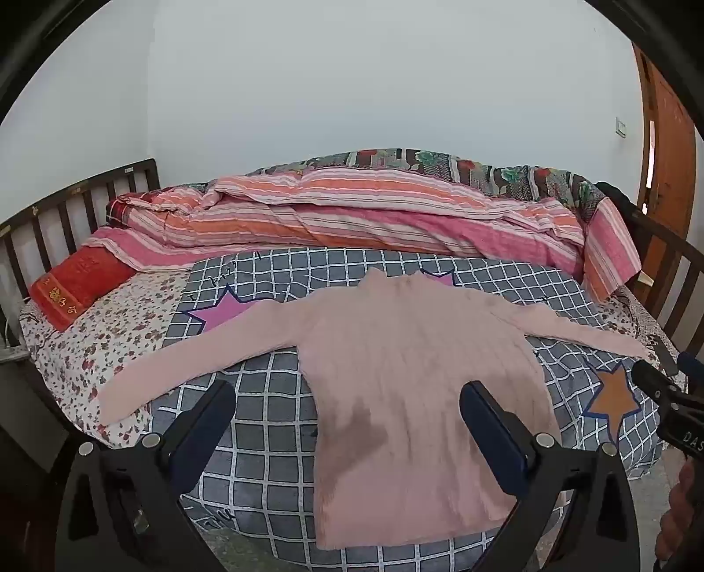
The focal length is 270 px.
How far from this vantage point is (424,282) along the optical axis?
22.10 inches

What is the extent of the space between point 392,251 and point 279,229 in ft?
0.948

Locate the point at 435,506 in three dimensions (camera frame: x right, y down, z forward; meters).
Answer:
(0.090, 0.207, 0.212)

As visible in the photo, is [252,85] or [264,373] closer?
[264,373]

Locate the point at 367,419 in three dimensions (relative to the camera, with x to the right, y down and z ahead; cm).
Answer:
(2.2, 13.0, 29.0)

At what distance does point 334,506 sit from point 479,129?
0.975 metres

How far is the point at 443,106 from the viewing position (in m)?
0.634

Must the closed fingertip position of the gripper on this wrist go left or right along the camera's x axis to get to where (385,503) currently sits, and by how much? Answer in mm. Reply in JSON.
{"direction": "right", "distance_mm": 38}

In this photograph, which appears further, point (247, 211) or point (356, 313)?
point (247, 211)

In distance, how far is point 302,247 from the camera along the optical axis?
2.199ft

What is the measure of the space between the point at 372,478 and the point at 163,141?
139.2 centimetres

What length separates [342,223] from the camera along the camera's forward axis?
0.640 m

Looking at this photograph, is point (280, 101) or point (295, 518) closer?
point (295, 518)

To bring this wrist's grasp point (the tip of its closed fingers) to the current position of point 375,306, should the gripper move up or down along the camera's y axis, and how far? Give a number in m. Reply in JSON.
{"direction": "up", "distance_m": 0.034}

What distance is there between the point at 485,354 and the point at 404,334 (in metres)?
0.133

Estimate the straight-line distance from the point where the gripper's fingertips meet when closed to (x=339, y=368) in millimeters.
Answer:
229

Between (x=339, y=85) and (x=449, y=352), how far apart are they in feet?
2.782

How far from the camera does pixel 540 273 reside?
563mm

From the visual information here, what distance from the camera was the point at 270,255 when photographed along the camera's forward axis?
60.0cm

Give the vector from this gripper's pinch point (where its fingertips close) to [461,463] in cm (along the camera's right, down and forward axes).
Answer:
(12.7, 14.1, 11.6)

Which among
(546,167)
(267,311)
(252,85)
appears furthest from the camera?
(252,85)

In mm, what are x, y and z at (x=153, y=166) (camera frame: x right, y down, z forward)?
(-918, -660, 904)

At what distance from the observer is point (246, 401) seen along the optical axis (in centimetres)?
31.7

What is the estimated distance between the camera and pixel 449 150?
0.707 meters

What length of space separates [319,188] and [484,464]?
652mm

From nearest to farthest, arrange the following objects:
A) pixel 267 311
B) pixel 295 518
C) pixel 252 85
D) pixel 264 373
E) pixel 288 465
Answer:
1. pixel 295 518
2. pixel 288 465
3. pixel 264 373
4. pixel 267 311
5. pixel 252 85

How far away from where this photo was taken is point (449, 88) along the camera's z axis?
59.6 centimetres
